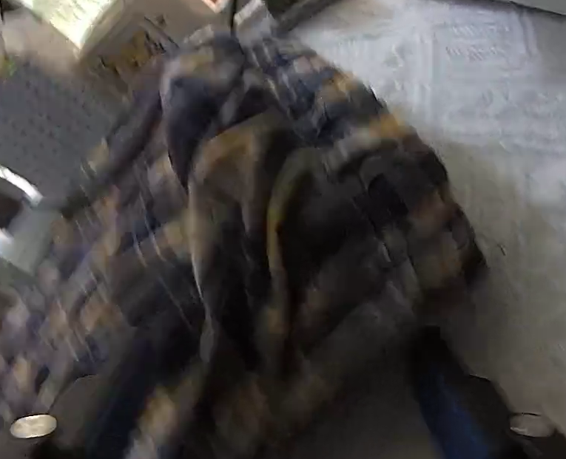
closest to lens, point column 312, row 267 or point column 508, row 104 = point column 312, row 267
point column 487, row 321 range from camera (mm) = 115
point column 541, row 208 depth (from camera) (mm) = 117
